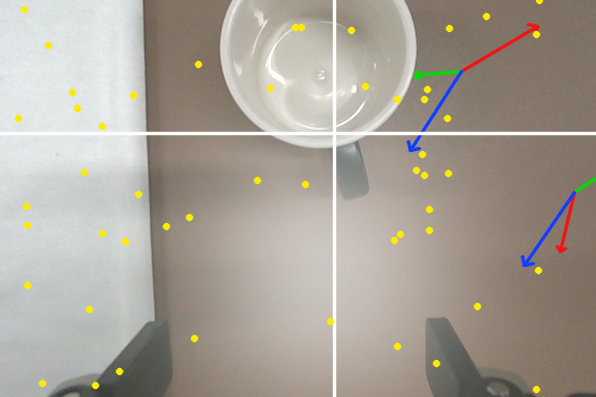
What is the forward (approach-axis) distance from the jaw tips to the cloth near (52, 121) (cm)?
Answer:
~14.3 centimeters.
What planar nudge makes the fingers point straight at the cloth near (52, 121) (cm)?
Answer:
Left 17.7 centimeters / up 7.6 centimeters.
